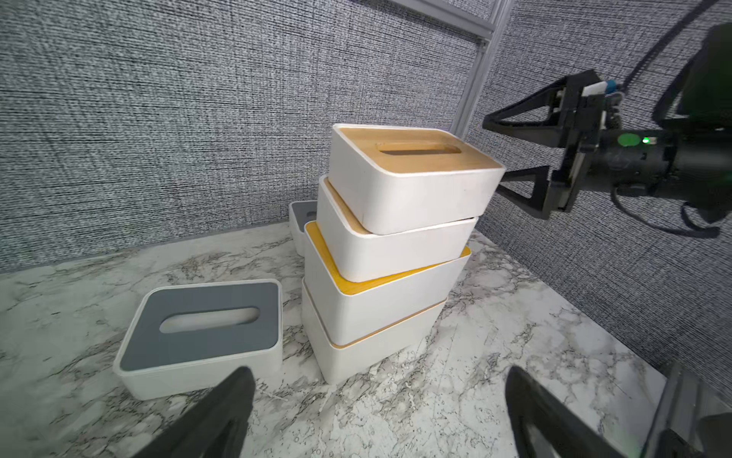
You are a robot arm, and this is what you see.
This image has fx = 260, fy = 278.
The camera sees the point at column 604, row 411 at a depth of forty-three centimetres.
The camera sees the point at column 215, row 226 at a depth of fifty-nine centimetres.
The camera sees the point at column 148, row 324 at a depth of thirty-two centimetres.
